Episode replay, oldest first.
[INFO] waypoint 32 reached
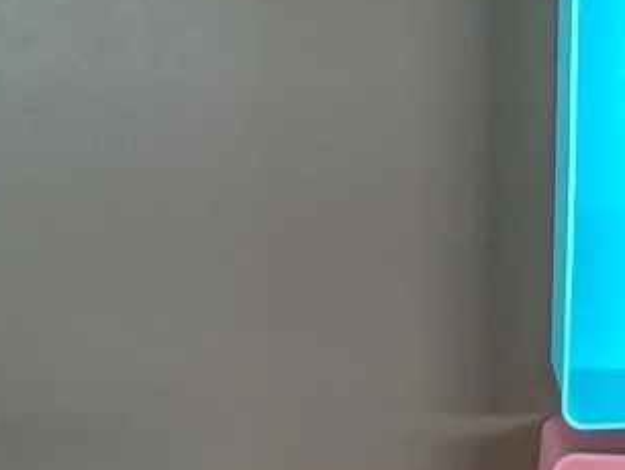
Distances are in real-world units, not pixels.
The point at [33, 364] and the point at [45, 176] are 13.1 cm apart.
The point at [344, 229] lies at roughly 53.8 cm from the camera.
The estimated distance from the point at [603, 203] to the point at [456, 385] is 16.1 cm.
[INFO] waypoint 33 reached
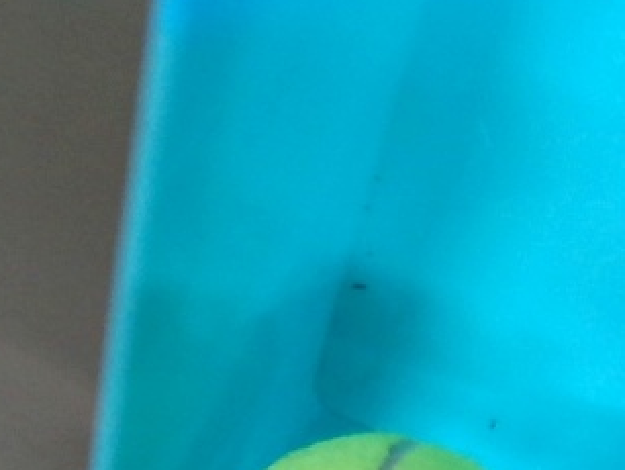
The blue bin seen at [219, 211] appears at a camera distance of 17.0 cm.
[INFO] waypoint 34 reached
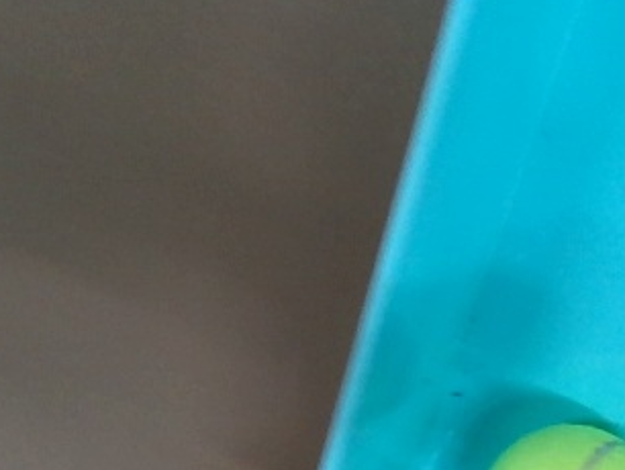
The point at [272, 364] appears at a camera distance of 32.5 cm.
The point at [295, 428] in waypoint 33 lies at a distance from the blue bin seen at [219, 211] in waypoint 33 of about 11.8 cm.
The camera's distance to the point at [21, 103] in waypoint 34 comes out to 33.7 cm.
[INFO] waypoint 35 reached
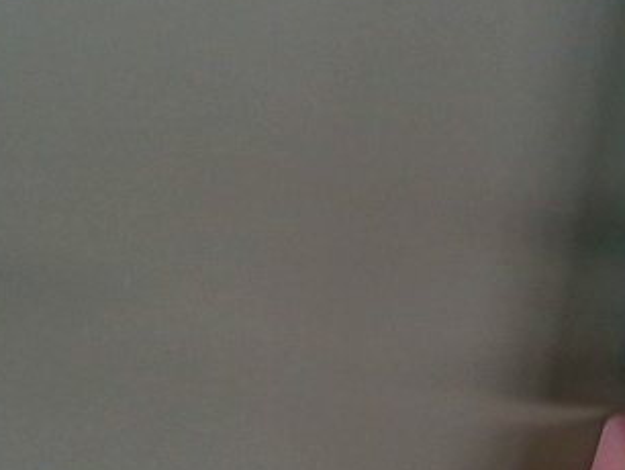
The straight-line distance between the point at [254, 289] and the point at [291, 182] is 7.3 cm.
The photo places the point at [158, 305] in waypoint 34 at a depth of 34.0 cm.
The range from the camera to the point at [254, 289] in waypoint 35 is 51.3 cm.
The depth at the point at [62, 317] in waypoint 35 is 53.4 cm.
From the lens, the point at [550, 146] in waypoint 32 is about 51.6 cm away.
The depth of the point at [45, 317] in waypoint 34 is 36.5 cm.
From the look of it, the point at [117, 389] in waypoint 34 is 36.1 cm from the camera.
